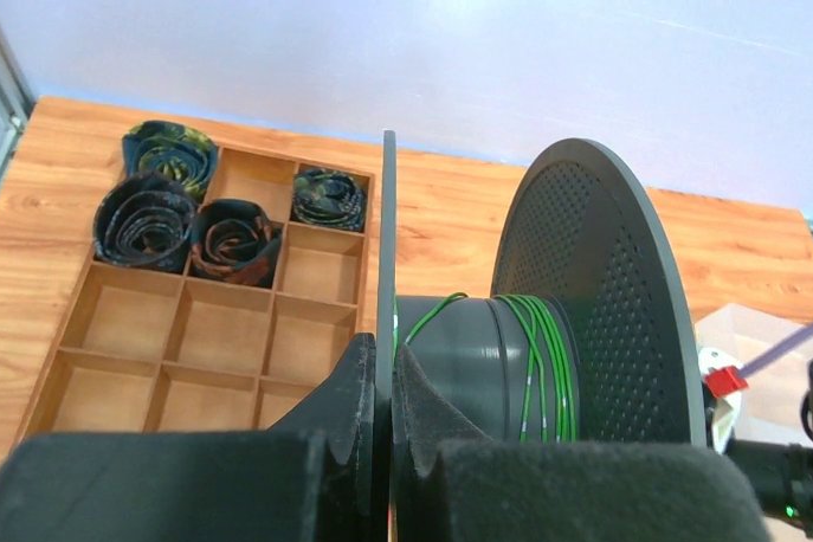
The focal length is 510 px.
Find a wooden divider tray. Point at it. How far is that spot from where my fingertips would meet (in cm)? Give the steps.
Where the fingertips would meet: pixel (384, 353), depth ~ 14.9 cm
Wooden divider tray: pixel (191, 354), depth ~ 49.0 cm
Ahead = object depth - fingertip depth = 49.0 - 14.9 = 34.1 cm
Right of the fingertips ~ -18.7 cm
Down from the fingertips ~ 4.4 cm
Distance = sqrt(ahead**2 + right**2 + down**2) = sqrt(34.1**2 + (-18.7)**2 + 4.4**2) = 39.1 cm
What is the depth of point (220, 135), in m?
0.627
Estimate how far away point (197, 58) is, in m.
0.563
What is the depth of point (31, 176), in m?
0.543
